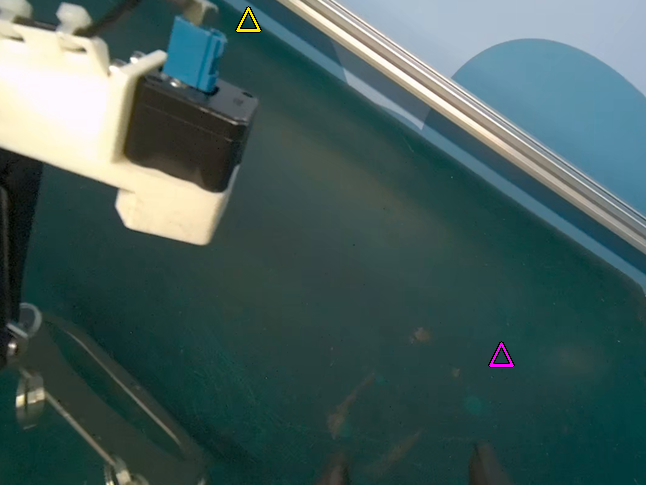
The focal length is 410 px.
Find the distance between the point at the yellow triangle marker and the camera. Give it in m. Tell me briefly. 0.564 meters from the camera.
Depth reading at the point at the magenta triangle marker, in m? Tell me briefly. Roughly 0.361 meters from the viewpoint.
